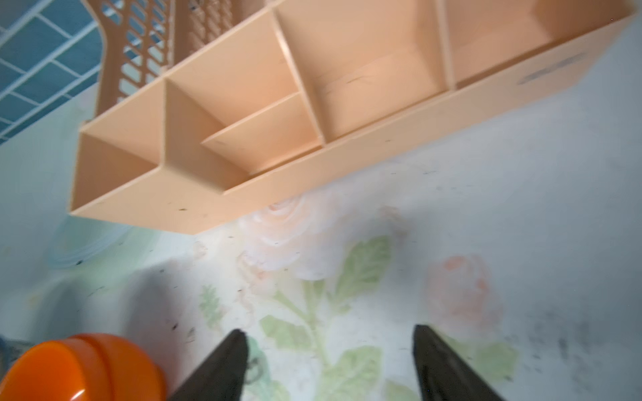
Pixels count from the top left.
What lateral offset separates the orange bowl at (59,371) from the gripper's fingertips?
16.4 cm left
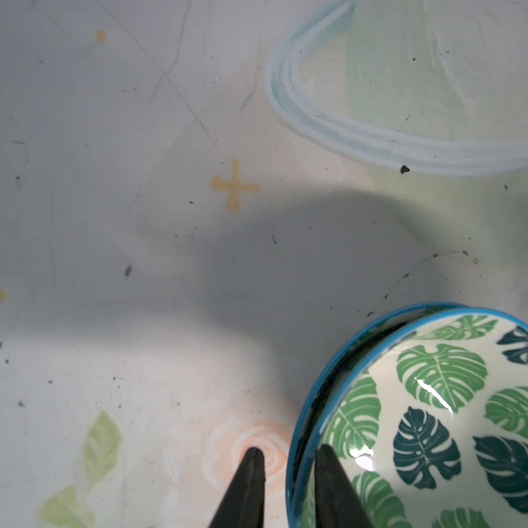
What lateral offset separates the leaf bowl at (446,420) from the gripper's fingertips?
8.2 cm right
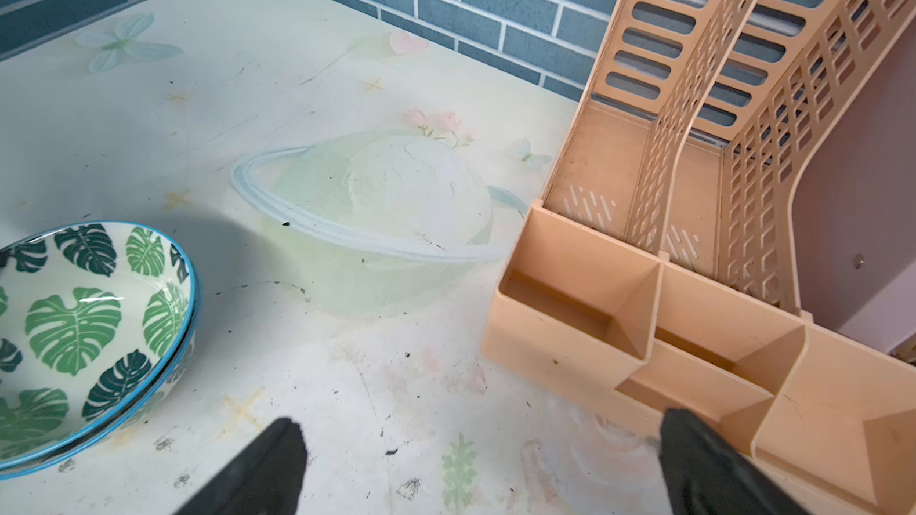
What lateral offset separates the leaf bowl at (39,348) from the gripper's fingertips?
25.2 cm left
